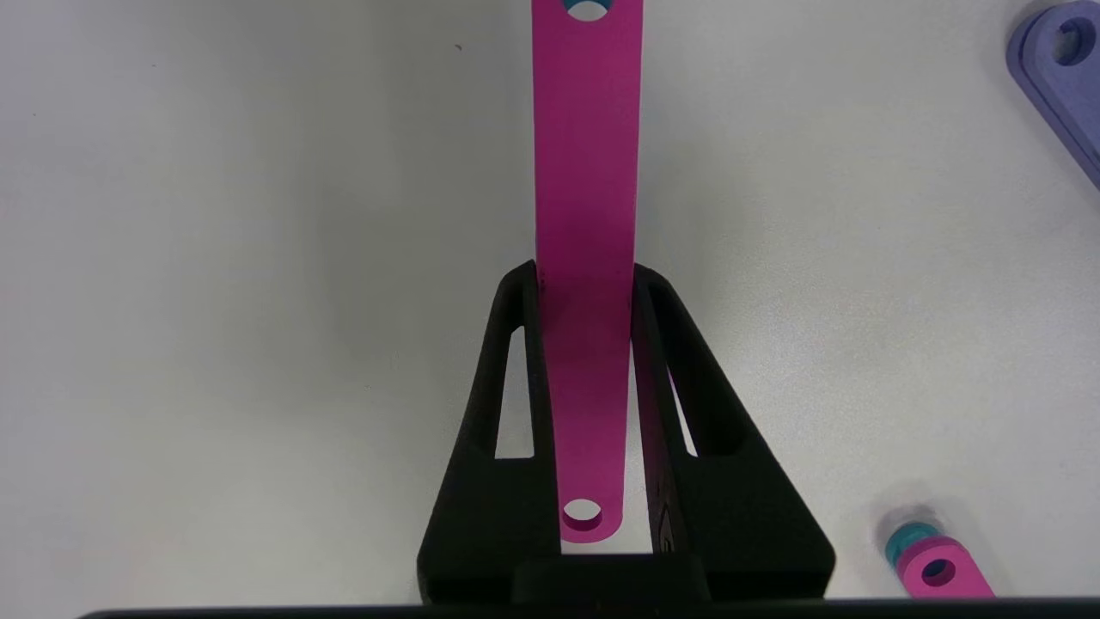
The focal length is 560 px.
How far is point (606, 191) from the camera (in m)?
0.109
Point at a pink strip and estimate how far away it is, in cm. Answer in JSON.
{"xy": [586, 50], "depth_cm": 9.9}
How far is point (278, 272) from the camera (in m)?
0.146
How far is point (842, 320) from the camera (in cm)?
14.9
